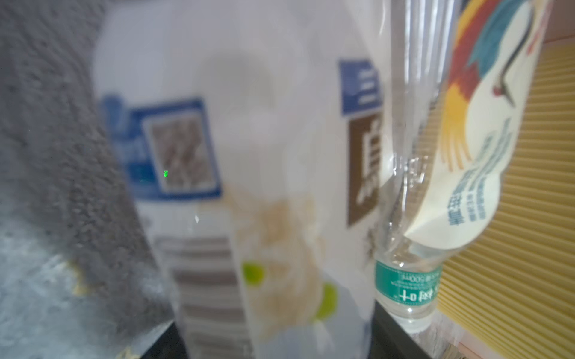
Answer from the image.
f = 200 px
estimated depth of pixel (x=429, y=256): 10 cm
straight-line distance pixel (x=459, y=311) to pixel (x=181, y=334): 17 cm
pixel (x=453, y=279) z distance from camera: 13 cm
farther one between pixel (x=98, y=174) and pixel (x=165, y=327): Pixel (x=165, y=327)
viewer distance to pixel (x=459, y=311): 14 cm
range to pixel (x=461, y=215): 9 cm
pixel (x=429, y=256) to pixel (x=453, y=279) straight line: 6 cm
